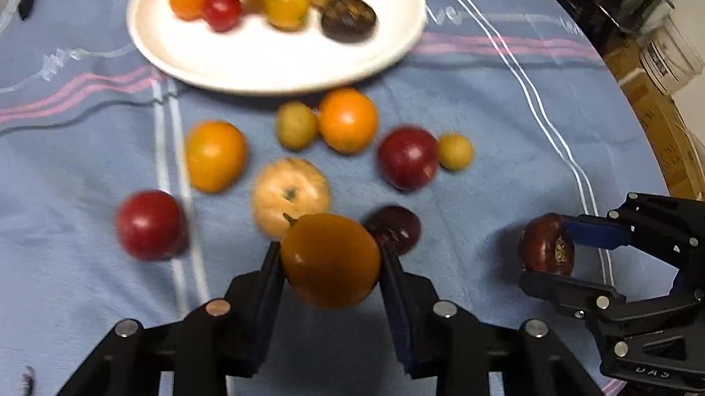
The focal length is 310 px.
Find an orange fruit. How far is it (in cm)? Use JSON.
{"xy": [331, 260], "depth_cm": 10.0}
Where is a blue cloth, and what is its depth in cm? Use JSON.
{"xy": [484, 132], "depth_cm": 21.9}
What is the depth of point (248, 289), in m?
0.088
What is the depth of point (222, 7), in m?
0.208
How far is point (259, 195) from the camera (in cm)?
16.2
